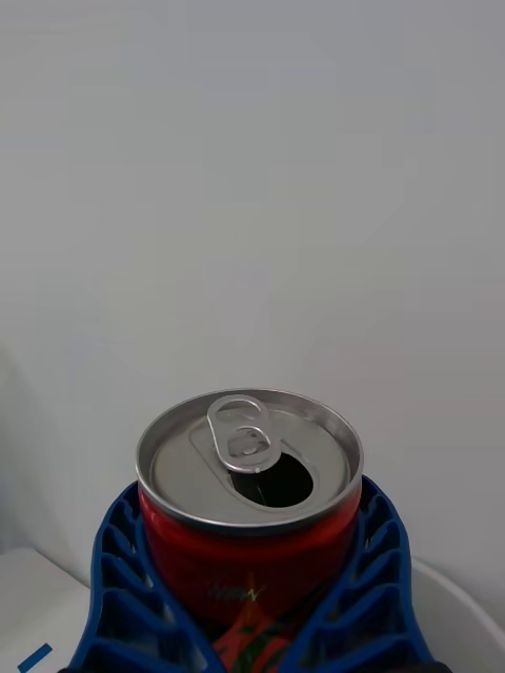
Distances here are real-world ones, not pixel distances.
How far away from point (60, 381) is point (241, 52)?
0.372 m

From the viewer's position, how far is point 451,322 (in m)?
0.216

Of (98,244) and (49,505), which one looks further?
(49,505)

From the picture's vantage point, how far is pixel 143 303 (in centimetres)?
35.2

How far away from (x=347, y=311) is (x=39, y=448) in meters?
0.476

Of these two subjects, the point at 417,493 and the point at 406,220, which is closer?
the point at 406,220

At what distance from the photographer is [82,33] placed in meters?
0.313

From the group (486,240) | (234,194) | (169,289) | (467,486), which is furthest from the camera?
(169,289)

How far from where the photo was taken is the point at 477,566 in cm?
24.0

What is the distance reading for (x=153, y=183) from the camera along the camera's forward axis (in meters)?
0.316

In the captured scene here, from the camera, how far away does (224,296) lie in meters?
0.303

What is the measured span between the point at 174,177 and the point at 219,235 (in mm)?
58

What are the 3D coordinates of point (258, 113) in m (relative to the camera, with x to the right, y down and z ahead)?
(0.004, -0.140, 0.255)

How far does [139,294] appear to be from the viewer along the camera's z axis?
353 mm

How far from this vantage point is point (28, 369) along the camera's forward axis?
1.634 ft

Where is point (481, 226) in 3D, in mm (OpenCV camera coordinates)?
(111, -54, 198)

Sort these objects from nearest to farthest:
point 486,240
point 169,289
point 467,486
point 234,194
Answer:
point 486,240 < point 467,486 < point 234,194 < point 169,289

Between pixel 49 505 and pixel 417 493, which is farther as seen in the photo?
pixel 49 505

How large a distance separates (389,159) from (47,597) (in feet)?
2.465

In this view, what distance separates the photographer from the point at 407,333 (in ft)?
0.761

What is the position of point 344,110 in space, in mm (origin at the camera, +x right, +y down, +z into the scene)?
(51, -124, 224)

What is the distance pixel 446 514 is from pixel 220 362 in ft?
0.596

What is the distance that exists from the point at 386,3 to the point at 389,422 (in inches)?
8.74
